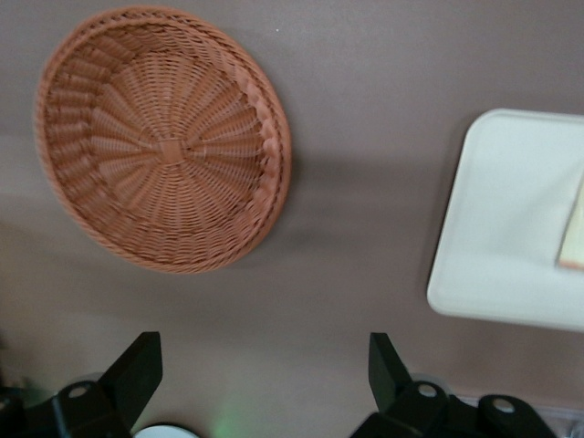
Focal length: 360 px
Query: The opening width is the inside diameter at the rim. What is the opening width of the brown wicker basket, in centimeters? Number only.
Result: 27.5
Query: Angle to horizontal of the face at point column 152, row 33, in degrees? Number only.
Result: 58
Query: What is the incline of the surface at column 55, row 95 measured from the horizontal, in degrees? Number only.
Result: 57
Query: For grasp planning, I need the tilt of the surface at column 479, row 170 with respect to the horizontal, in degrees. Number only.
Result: 0
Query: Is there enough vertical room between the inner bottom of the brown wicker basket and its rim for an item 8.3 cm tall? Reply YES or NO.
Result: NO
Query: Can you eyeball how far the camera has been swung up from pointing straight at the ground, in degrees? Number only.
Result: 20
